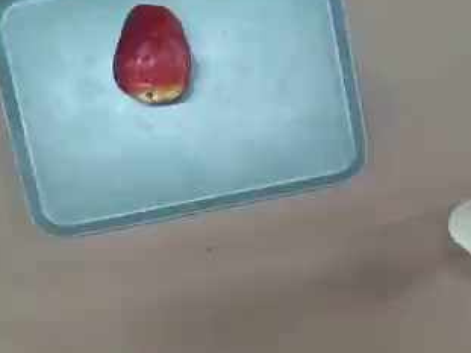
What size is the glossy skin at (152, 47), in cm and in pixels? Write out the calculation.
Physical span ≈ 8.8 cm
Edge pixels: (152, 5), (152, 103)
Span in the image = 103 − 5 = 98 px
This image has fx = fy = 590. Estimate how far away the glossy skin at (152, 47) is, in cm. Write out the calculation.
Depth = focal length × physical span ÷ span in the image = 590 × 8.8 ÷ 98 = 53.0 cm
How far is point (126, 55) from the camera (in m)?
0.51
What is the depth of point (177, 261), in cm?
61.5
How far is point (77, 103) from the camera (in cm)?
59.3
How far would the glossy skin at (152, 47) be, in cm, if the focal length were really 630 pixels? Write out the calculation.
Depth = focal length × physical span ÷ span in the image = 630 × 8.8 ÷ 98 = 56.6 cm
